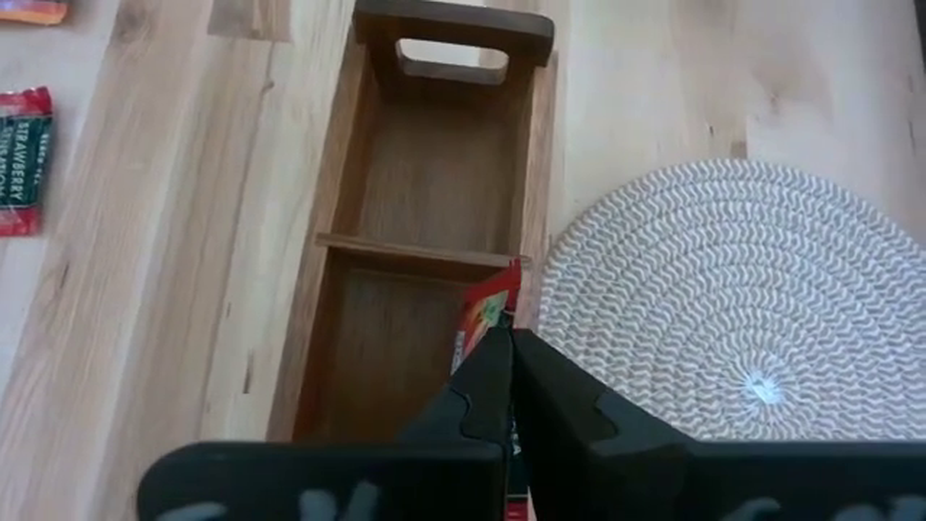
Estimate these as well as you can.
If the round white woven disc at x=734, y=298 slid into the packet at x=23, y=106, which way would the packet at x=23, y=106 get knocked from the camera's view, right or left?
Left
Between saying the round white woven disc at x=734, y=298 is on the photo's right and saying it is on the photo's left, which is accurate, the first or the second?
The first
